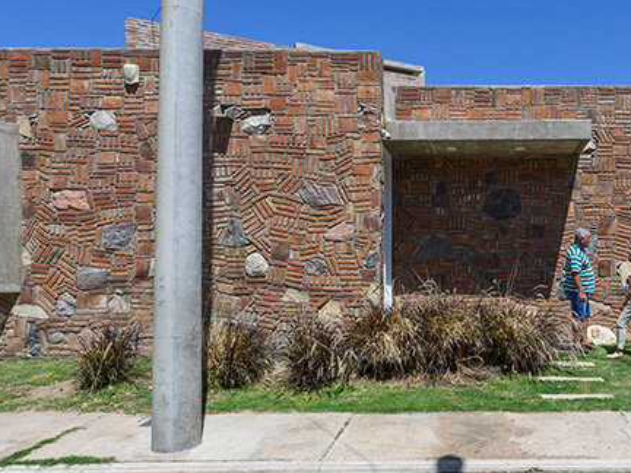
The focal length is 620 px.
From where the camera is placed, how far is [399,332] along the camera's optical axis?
25.7 feet

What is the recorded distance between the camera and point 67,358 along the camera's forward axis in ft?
33.6

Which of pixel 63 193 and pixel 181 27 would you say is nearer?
pixel 181 27

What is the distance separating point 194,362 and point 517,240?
6151mm

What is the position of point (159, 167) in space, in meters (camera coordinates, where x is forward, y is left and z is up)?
(6.02, 1.39, 0.65)

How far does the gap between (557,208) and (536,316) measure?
2764 mm

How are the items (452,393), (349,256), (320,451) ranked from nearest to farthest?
(320,451), (452,393), (349,256)

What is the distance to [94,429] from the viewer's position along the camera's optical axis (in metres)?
7.05

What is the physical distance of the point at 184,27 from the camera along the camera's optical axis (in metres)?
6.08

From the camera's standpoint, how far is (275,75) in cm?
956

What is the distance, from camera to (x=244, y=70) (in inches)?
381

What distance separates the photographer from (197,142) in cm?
619

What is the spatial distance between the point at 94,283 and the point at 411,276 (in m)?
4.94

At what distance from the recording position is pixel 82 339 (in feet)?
33.3

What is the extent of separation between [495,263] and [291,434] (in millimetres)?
5316

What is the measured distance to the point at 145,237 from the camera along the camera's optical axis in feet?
32.8

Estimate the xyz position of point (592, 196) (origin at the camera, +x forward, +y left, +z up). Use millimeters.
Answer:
(10006, -4698, 674)

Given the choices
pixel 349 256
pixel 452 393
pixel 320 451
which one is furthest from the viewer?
pixel 349 256

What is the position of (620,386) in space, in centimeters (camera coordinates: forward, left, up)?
(726, -373, -185)

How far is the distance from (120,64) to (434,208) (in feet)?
17.9

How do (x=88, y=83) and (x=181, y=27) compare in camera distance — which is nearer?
(x=181, y=27)

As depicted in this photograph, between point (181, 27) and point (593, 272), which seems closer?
point (181, 27)

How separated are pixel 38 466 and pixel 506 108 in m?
8.10
